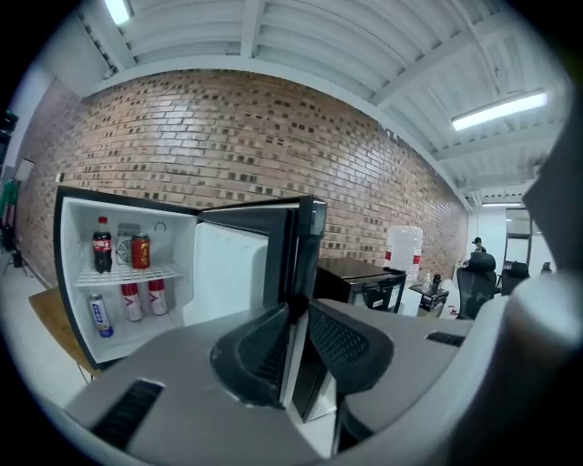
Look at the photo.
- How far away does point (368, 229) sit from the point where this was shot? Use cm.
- 112 centimetres
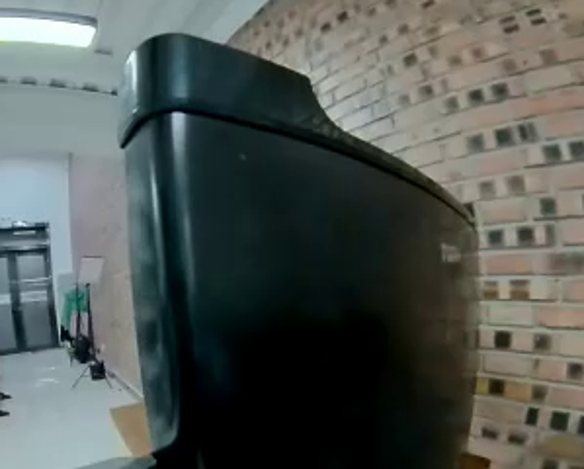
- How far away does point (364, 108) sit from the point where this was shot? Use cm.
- 100 centimetres
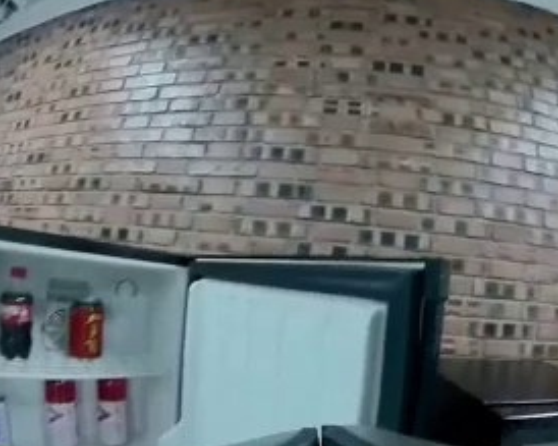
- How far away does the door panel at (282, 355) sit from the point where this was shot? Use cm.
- 29 centimetres
